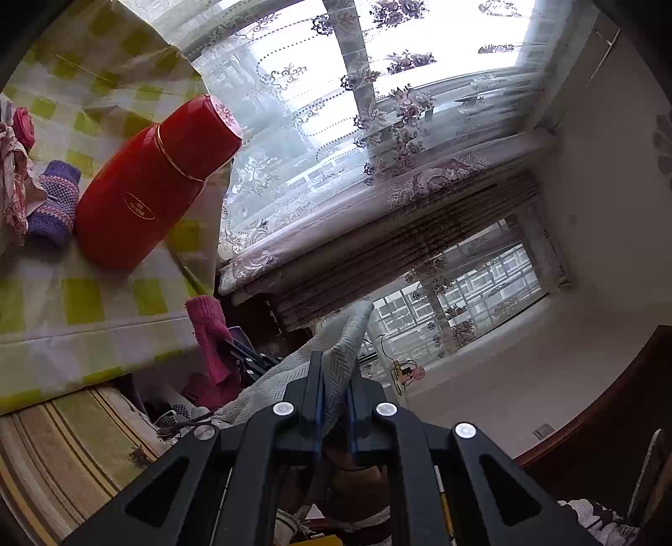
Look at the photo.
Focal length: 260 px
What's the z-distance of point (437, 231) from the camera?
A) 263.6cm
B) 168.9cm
B
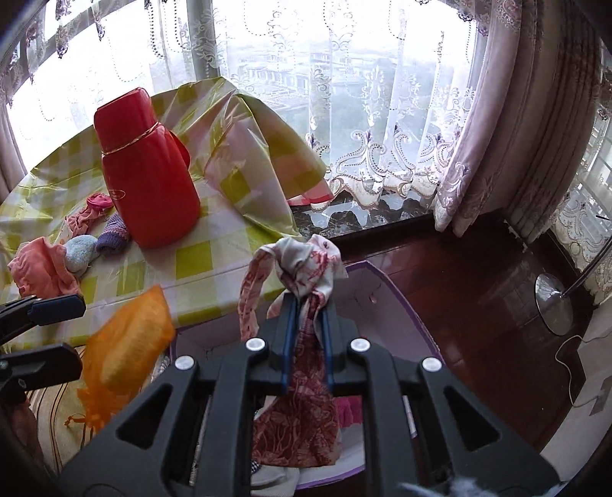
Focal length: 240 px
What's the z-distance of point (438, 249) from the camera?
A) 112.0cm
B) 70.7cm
A
